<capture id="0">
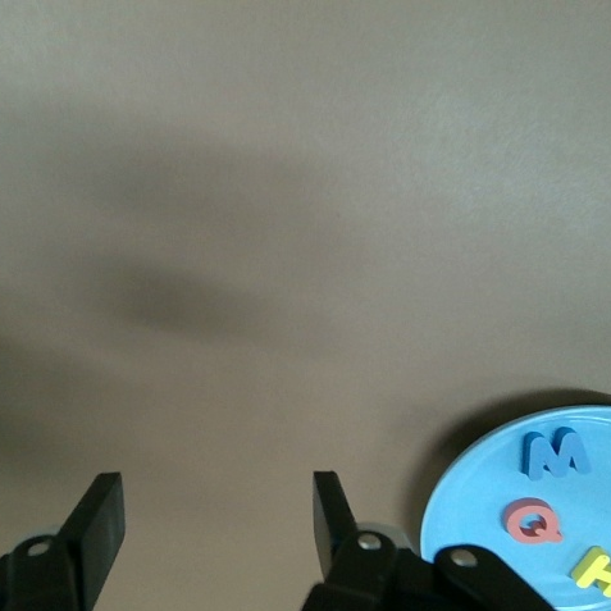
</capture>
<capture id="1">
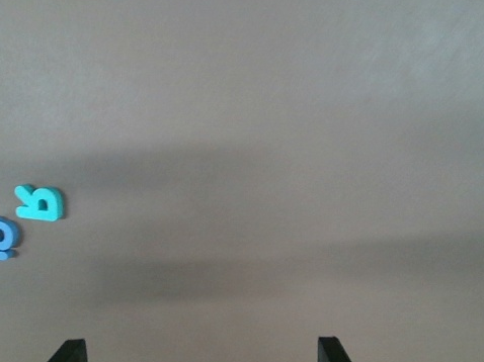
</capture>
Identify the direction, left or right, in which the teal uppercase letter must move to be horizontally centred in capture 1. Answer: right
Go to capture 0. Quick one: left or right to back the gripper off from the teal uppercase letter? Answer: left
